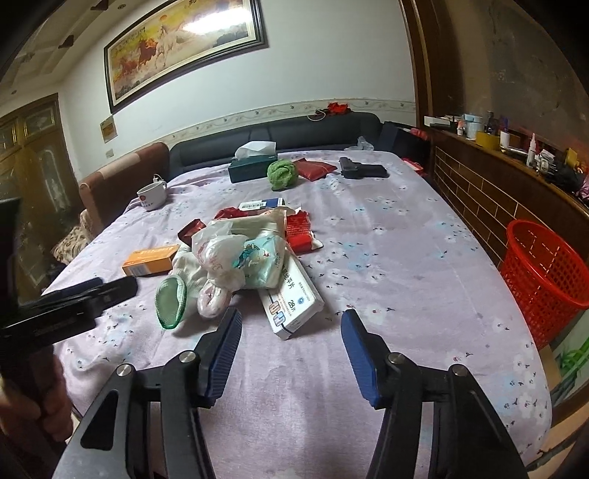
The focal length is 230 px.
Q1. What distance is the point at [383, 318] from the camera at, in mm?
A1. about 200 millimetres

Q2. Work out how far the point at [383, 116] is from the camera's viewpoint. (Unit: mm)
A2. about 1451 millimetres

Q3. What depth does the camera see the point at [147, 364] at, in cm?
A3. about 18.1 centimetres

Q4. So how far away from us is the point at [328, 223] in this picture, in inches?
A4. about 14.1 inches

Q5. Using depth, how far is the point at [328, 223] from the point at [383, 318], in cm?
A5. about 19.5 centimetres

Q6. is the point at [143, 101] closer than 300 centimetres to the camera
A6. yes

